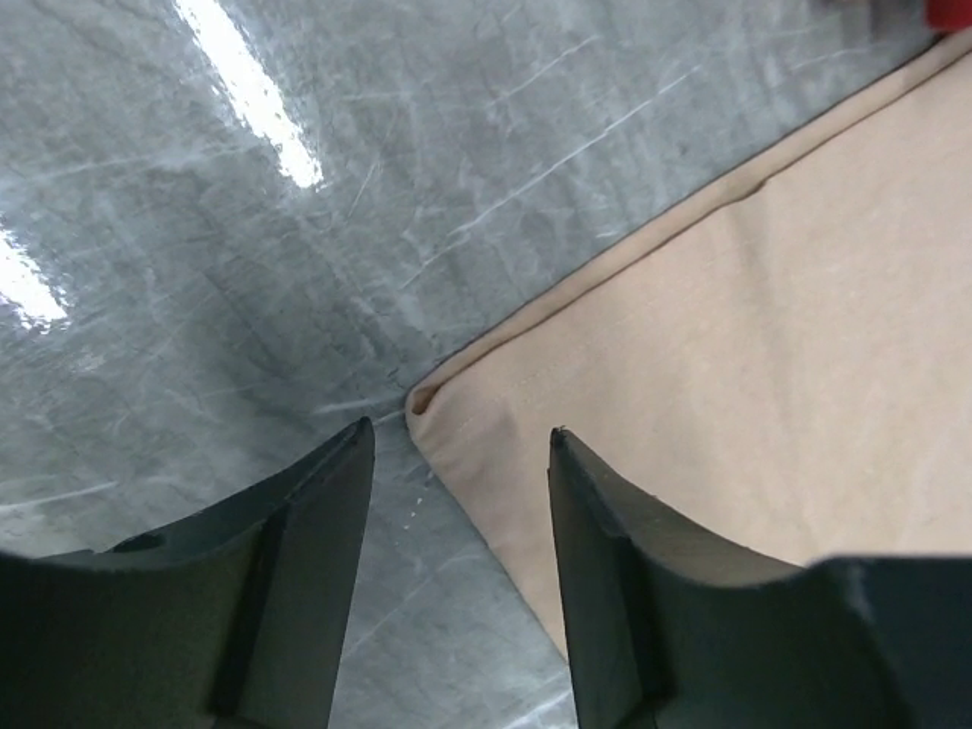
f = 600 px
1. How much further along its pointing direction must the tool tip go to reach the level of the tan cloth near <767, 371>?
Estimated 58 mm.
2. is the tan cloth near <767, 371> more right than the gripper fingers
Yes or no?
yes
